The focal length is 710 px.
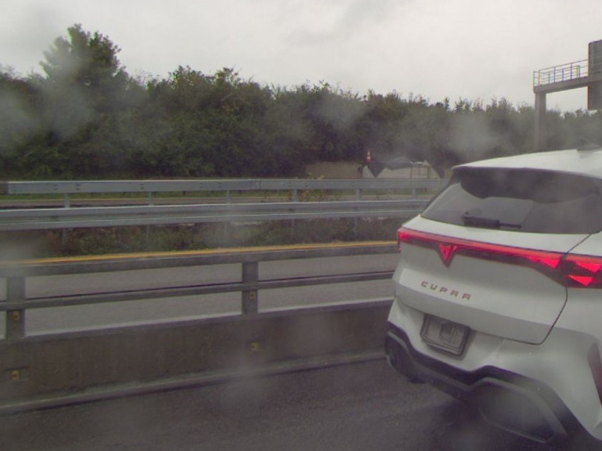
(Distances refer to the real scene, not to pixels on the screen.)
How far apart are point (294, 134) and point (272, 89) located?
515 cm

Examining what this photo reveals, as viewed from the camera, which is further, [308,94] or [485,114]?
[485,114]

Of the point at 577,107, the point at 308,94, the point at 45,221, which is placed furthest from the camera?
the point at 577,107

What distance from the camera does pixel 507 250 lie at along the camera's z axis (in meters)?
2.72

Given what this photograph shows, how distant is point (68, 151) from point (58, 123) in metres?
1.35

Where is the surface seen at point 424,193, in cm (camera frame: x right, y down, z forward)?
(52, -13, 293)

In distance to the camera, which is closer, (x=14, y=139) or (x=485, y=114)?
(x=14, y=139)

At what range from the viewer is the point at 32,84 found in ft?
125

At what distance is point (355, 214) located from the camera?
2.77 metres

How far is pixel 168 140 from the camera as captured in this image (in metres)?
37.2

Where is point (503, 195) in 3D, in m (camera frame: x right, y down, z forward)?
(0.81, -0.11, 2.79)

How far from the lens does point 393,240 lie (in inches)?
109

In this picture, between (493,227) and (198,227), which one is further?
(198,227)

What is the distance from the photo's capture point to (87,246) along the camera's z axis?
12.0m

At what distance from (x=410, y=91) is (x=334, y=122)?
37.0ft

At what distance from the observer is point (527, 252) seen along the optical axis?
8.96ft

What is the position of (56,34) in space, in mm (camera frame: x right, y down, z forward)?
(-12701, -9668, 38230)

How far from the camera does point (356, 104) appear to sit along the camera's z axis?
46.3m

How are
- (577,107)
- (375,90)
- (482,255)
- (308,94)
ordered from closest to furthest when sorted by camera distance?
1. (482,255)
2. (308,94)
3. (375,90)
4. (577,107)

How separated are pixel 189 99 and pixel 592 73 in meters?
24.1

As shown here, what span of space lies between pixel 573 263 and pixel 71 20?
128 ft

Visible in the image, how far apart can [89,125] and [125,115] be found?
1.76m

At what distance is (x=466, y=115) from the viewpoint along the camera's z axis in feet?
154
